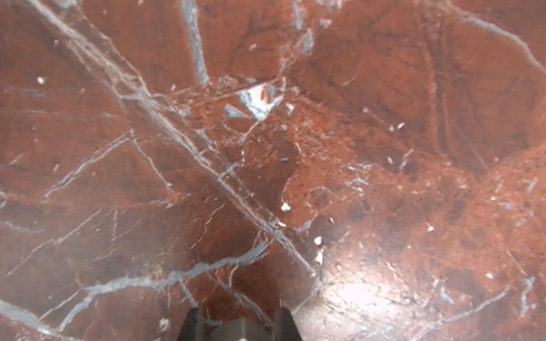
distance camera to the point at 378,307 (m) = 0.102
real distance the point at 148,118 to the point at 538,126 (m) = 0.121
the point at 270,306 range from camera (m) = 0.098
sensor-to-point at 35,325 distance (m) = 0.092
